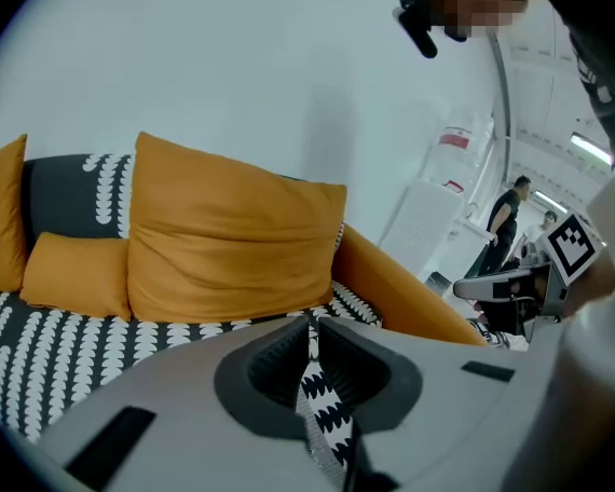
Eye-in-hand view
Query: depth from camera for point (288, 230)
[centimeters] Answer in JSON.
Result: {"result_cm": 32.0}
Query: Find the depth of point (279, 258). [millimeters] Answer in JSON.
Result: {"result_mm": 331}
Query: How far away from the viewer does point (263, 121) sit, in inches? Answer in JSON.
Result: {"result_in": 15.3}
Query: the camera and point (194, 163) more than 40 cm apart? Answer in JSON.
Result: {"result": false}
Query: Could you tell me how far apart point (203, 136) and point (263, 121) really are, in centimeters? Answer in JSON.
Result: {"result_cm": 17.5}
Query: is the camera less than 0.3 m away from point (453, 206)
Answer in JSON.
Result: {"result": false}
